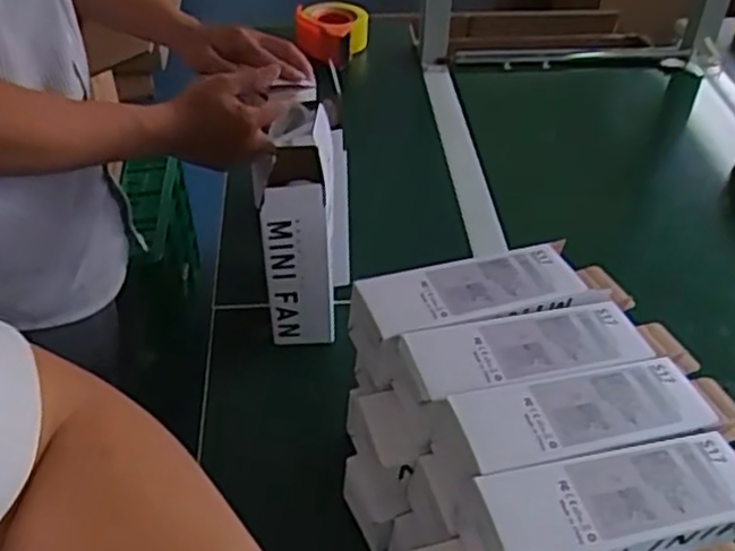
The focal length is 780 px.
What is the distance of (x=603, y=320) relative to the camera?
1.920 ft

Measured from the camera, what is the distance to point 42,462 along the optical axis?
27.5 cm

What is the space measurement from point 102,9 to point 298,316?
1.506ft

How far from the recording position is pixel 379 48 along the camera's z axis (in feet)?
4.343

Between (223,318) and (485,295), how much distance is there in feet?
1.144

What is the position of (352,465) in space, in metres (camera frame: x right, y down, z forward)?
(-0.012, 0.154, 0.627)

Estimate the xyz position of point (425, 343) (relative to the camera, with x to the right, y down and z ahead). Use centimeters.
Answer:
(4.1, 4.9, 55.6)

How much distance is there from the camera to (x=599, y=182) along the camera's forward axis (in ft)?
4.702

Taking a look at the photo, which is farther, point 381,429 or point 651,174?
point 651,174

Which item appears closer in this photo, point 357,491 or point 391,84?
point 357,491

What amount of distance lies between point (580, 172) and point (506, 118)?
188 mm

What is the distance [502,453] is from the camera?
0.486 meters

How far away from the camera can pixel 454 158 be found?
1233 millimetres

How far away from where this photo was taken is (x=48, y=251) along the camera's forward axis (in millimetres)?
805

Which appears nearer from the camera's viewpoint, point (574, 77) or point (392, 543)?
point (392, 543)

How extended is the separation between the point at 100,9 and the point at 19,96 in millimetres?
321

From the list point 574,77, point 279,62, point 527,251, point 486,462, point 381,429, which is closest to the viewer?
point 486,462

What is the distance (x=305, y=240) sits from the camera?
70.8 centimetres

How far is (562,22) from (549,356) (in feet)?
3.981

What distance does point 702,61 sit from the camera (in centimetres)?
126.5

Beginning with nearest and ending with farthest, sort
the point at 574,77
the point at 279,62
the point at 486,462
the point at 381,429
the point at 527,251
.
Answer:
the point at 486,462
the point at 381,429
the point at 527,251
the point at 279,62
the point at 574,77

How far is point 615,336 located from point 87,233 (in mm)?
575

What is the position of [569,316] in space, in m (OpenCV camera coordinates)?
(0.151, 0.031, 0.586)
